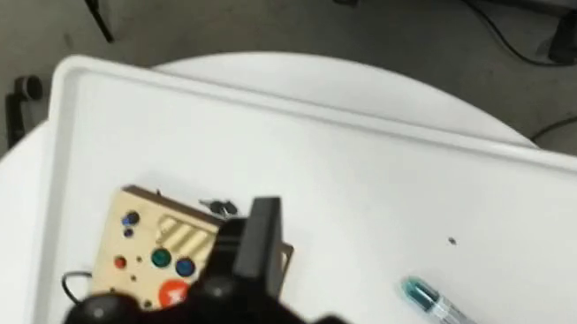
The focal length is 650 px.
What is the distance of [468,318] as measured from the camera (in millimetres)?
626

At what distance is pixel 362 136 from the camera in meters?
0.656

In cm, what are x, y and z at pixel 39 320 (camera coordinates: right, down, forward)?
(-29.1, 18.5, 78.7)

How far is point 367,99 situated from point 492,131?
0.130 metres

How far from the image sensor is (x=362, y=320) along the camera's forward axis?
682 mm

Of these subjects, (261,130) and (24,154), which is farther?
(24,154)

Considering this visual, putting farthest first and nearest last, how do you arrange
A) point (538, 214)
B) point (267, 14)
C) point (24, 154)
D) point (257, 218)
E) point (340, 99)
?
point (267, 14) > point (24, 154) > point (340, 99) > point (538, 214) > point (257, 218)

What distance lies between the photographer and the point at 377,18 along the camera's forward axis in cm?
141.5

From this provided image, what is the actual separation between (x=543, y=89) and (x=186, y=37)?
0.826 m

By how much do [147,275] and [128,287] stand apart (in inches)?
1.11

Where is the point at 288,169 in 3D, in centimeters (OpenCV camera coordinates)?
(0.1, 0.7, 68.5)

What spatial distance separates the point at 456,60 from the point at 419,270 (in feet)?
2.721

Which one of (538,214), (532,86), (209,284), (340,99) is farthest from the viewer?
(532,86)

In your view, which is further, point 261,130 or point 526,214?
point 261,130

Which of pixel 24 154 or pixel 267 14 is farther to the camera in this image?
pixel 267 14

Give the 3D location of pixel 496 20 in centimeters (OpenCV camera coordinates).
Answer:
(44.1, -30.0, 134.3)

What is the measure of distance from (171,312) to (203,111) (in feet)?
1.950

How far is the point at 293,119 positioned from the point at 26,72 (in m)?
1.244

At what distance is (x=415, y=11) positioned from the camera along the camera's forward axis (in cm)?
138.8

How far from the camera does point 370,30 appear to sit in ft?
4.667

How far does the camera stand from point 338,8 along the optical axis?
1.435 metres

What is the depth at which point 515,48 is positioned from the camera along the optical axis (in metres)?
1.340

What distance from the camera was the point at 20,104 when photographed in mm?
1662
